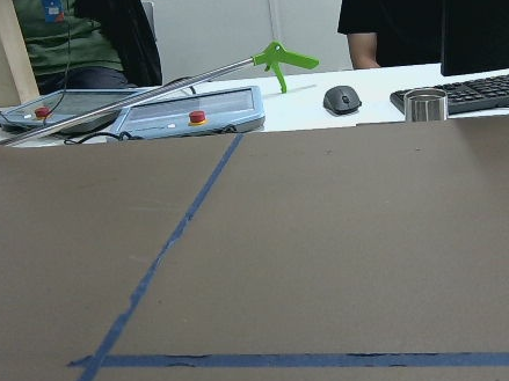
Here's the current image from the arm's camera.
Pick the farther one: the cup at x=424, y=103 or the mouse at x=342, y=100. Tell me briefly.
The farther one is the mouse.
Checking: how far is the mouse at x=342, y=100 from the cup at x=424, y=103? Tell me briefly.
Straight line: 36.5 centimetres.
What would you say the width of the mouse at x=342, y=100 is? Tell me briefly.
6.7 centimetres
